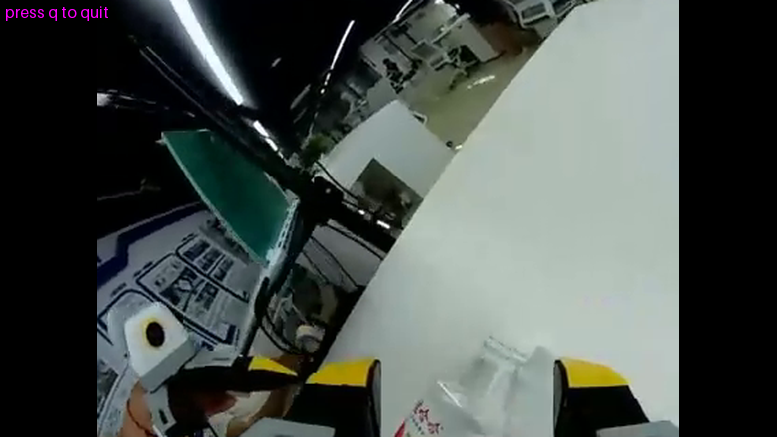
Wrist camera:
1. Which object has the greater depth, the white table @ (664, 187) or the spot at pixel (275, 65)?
the spot at pixel (275, 65)
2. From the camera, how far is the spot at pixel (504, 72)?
2836 mm
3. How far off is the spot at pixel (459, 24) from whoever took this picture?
3283 mm
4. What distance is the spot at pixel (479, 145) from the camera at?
425 mm
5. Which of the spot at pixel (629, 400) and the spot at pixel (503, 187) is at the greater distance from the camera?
the spot at pixel (503, 187)
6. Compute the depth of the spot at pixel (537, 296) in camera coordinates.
192 mm
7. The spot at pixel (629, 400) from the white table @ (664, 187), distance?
176 mm
